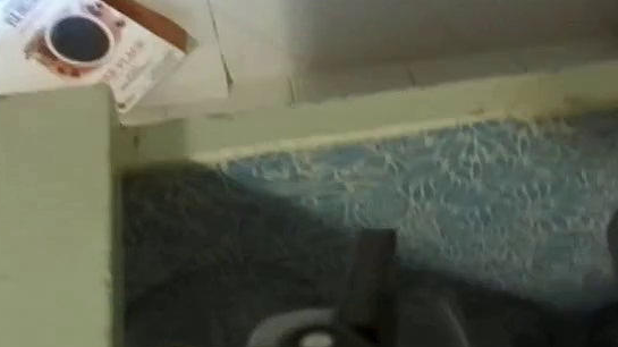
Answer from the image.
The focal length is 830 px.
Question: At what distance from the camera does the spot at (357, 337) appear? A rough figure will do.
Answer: 0.12 m

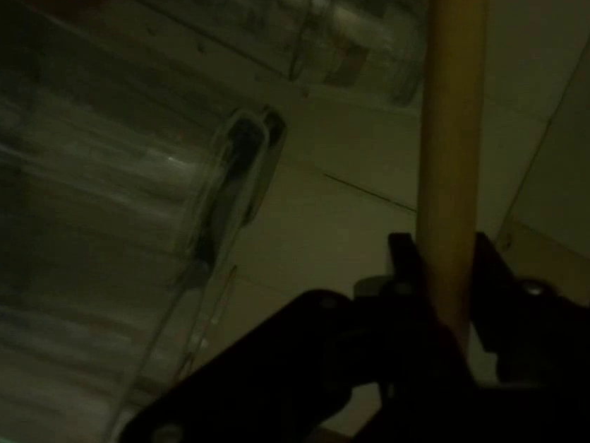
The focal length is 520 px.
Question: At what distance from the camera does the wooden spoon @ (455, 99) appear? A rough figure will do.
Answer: 0.13 m

